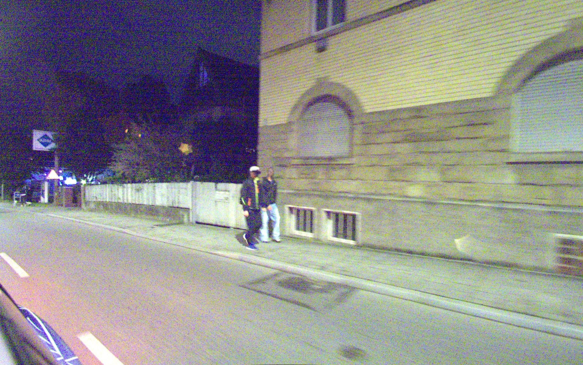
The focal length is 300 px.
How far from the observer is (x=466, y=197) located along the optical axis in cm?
538

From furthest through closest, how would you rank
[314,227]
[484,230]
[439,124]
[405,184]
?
[314,227]
[405,184]
[439,124]
[484,230]

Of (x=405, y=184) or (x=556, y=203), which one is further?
(x=405, y=184)

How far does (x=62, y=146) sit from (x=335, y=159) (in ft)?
84.0

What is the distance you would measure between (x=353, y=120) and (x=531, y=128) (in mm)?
3162

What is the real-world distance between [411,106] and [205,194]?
737 centimetres

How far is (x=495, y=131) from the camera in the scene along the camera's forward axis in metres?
5.08

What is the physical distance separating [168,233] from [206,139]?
13292 mm

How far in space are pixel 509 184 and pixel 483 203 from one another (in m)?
0.48

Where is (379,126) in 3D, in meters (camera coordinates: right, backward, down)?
(1.97, -6.47, -1.13)

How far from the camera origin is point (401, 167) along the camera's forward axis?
612cm

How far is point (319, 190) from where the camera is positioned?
7430 millimetres

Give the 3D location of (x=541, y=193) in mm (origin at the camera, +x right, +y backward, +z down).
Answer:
(3919, -4661, 183)

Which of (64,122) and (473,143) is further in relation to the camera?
(64,122)

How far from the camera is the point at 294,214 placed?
8230mm

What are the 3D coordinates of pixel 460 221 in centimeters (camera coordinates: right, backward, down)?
(307, -534, 69)

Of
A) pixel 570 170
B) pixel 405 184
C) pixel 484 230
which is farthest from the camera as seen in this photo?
pixel 405 184

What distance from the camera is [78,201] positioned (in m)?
23.3

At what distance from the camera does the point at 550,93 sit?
189 inches

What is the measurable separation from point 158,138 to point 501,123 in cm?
1469

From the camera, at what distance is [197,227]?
10.5 m

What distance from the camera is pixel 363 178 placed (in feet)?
21.9

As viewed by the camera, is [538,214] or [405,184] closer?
[538,214]
